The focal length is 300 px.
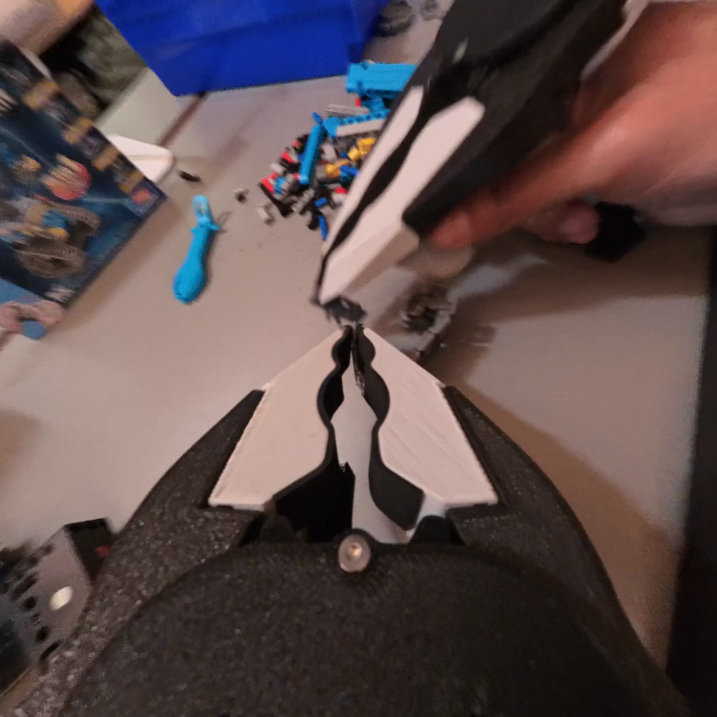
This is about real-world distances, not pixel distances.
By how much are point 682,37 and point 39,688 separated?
34.4 cm

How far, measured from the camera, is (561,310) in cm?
17.1

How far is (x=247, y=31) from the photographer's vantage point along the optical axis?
0.31m

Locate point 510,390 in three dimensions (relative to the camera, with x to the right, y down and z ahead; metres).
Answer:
(0.082, 0.017, 0.161)

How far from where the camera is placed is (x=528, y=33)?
0.08 m

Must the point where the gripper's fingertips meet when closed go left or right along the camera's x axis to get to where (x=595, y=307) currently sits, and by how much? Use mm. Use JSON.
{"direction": "right", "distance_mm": 131}

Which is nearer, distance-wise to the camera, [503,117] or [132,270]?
[503,117]

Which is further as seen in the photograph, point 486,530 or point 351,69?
point 351,69

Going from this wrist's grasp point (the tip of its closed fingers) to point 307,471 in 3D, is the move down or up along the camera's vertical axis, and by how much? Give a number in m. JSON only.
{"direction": "down", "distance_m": 0.040}

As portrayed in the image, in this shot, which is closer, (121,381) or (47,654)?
(47,654)

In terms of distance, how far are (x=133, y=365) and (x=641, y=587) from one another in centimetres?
32.4

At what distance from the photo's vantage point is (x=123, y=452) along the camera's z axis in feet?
0.68

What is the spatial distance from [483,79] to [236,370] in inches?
7.68

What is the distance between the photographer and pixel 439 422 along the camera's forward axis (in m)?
0.08

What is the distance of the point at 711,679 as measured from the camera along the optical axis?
0.331ft

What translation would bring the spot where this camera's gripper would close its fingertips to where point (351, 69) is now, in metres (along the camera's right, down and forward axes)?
(-0.006, -0.223, 0.094)

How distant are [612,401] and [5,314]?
43.8 cm

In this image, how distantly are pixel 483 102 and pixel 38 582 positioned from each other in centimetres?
27.8

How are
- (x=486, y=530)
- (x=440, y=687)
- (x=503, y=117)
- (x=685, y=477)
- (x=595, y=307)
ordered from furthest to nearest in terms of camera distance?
(x=595, y=307)
(x=685, y=477)
(x=503, y=117)
(x=486, y=530)
(x=440, y=687)

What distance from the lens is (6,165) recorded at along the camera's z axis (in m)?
0.23

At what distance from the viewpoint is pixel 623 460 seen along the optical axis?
0.14 meters

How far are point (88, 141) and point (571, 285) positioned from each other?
393mm

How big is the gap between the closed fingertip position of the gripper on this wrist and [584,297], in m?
0.13

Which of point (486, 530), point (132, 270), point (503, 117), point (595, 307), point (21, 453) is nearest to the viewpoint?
point (486, 530)

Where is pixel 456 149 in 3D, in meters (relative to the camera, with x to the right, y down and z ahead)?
(0.032, -0.068, 0.098)

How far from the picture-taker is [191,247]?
0.26 metres

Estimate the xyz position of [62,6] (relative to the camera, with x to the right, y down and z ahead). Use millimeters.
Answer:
(-225, -268, 229)
